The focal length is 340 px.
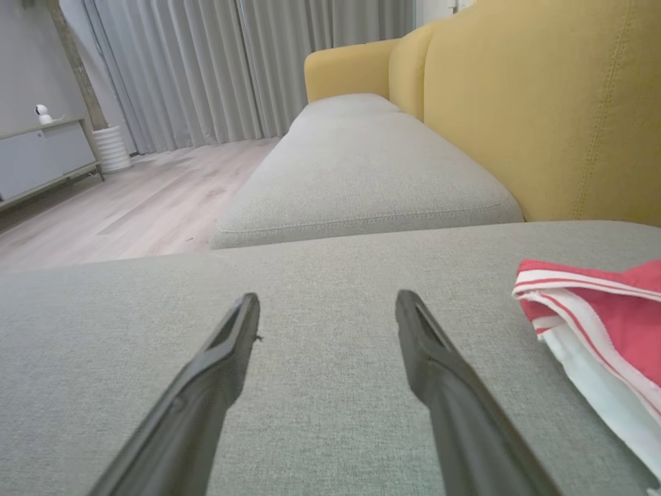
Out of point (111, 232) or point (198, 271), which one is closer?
point (198, 271)

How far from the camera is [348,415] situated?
7.21 inches

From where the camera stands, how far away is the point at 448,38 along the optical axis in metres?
1.075

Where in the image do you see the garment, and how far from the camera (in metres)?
[659,337], 0.165 metres

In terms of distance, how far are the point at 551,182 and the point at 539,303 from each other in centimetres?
41.2

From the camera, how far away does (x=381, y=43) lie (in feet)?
8.352

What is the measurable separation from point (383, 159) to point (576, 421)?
0.628 meters

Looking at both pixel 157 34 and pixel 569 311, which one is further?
pixel 157 34

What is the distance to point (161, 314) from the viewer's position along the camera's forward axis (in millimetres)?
287

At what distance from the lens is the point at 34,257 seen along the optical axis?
1.477 metres

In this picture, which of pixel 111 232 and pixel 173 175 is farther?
pixel 173 175

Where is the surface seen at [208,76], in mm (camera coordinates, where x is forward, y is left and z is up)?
(3353, 1178, 1661)

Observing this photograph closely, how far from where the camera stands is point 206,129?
11.776ft

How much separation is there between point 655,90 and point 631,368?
1.413 feet

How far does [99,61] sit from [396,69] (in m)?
2.911

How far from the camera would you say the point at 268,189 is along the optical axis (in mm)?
681

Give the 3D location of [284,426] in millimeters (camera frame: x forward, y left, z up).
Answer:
(181, 26, -100)

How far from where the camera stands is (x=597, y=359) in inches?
6.43
